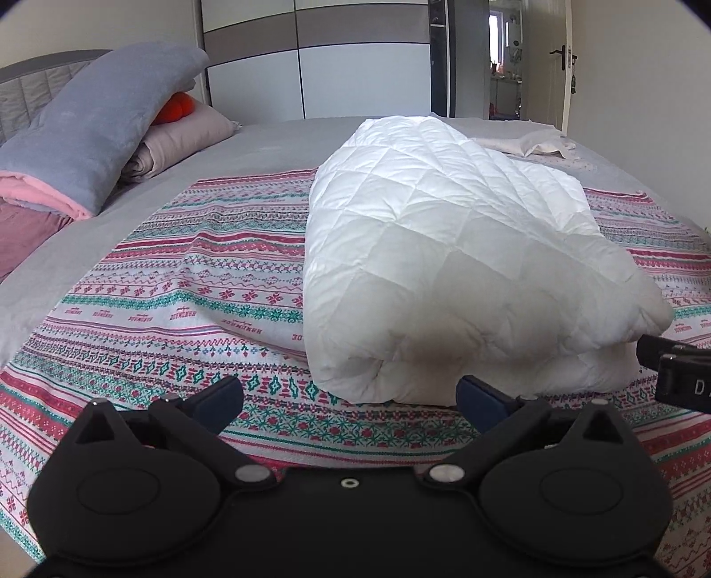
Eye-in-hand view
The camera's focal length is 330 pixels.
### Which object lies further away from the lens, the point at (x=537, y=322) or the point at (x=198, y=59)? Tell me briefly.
Farther: the point at (x=198, y=59)

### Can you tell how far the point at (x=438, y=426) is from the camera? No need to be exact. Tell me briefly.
Maybe 0.20m.

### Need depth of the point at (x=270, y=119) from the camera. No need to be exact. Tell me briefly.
Around 2.07m.

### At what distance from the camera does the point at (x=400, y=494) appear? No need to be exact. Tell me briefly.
It's roughly 0.05m from the lens.

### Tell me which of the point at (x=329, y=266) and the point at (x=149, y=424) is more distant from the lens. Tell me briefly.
The point at (x=329, y=266), it's more distant.

